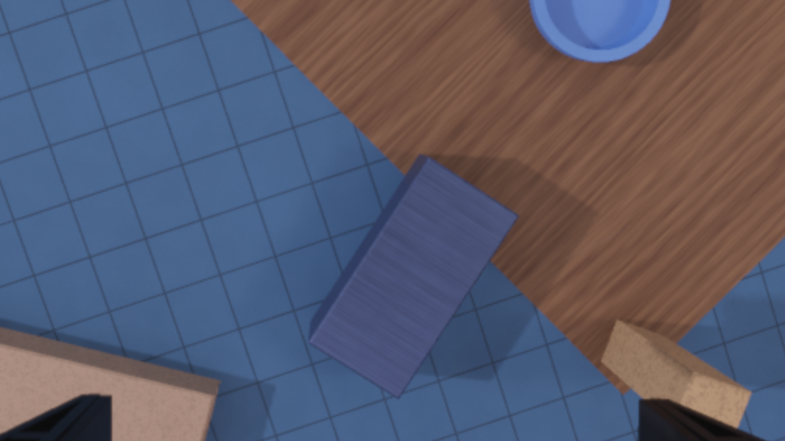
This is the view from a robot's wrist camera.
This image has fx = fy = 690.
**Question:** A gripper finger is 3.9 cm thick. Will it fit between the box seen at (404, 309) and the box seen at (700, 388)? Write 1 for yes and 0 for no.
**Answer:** 1

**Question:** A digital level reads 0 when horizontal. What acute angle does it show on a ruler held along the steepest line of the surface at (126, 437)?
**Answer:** 0 degrees

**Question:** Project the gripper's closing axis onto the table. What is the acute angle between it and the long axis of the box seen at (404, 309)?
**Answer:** 58 degrees

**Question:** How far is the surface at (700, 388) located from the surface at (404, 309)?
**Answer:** 9.6 cm

